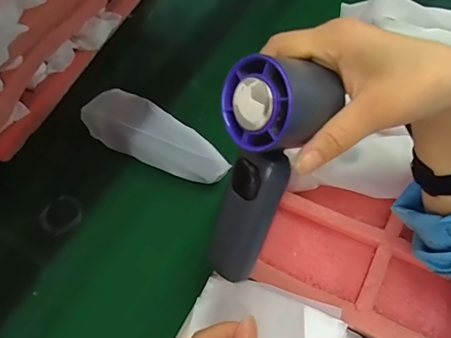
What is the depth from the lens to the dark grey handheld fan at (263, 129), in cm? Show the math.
Opposite edges: (326, 68), (213, 270)
True span across the line of sight ≈ 15.2 cm
Span in pixels = √((326 - 213)² + (270 - 68)²) = 231 px
Focal length ≈ 400 px
Distance from the camera = focal length · true span / span in pixels = 400 · 15.2 / 231 = 26.3 cm
